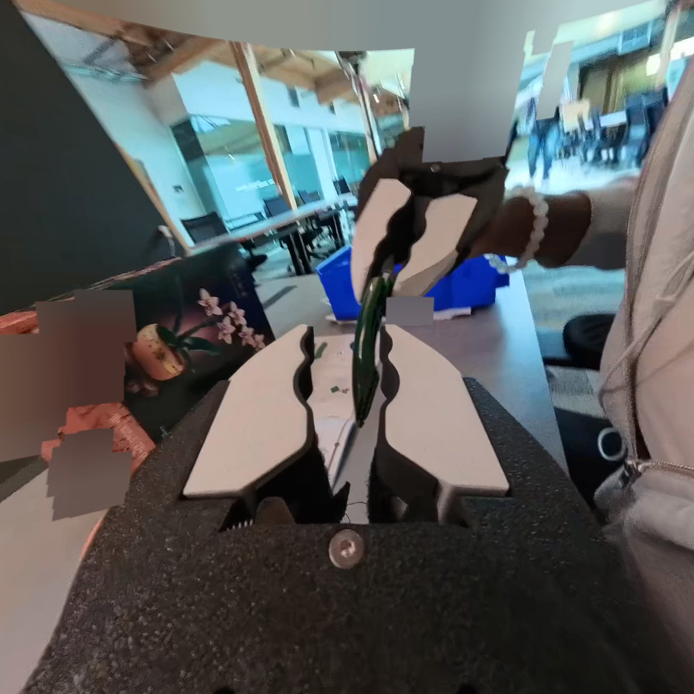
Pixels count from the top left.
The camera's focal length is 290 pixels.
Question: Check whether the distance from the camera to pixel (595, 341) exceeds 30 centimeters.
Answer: yes

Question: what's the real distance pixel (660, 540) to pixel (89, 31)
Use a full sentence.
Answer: A straight line from pixel (660, 540) to pixel (89, 31) would be 614.4 centimeters long.

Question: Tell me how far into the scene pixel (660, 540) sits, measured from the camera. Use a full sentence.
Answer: The camera sees pixel (660, 540) at a depth of 16.1 centimeters.

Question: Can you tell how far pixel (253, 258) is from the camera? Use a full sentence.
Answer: Measured from the camera, pixel (253, 258) is 300.5 centimeters away.

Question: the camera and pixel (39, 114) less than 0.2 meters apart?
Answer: no

